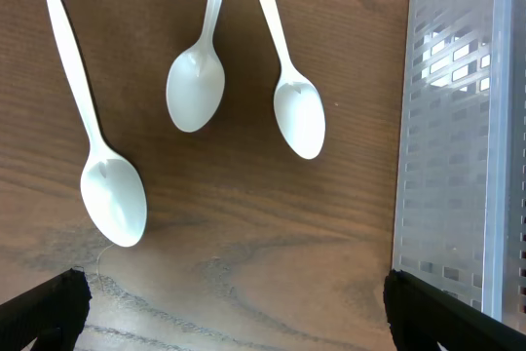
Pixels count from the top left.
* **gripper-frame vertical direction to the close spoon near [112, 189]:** down
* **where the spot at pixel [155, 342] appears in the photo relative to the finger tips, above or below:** below
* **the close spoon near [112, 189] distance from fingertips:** 13.0 cm
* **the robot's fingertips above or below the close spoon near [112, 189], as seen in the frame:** below
